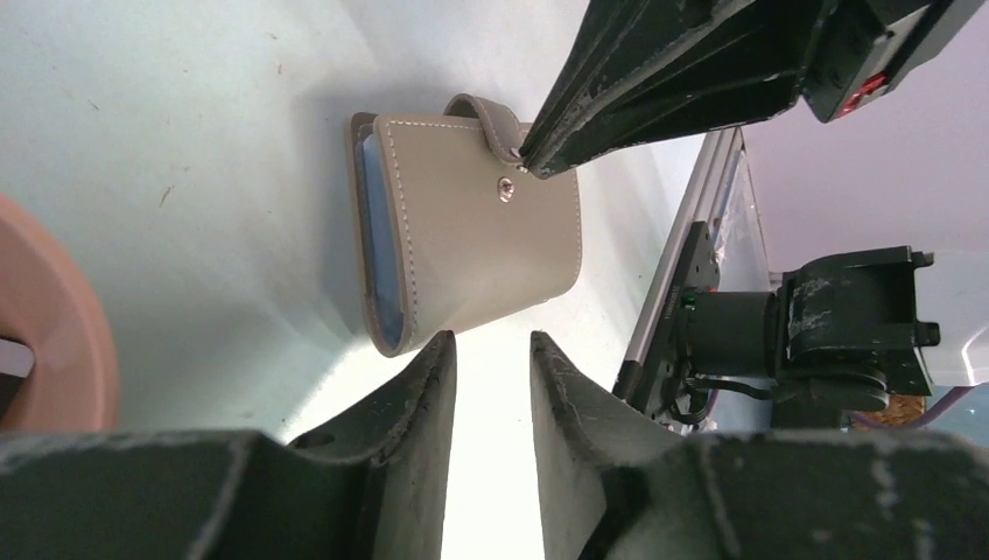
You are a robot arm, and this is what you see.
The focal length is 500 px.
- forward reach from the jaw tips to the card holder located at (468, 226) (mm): 37
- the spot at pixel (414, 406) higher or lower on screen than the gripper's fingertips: lower
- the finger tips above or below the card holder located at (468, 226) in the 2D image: below
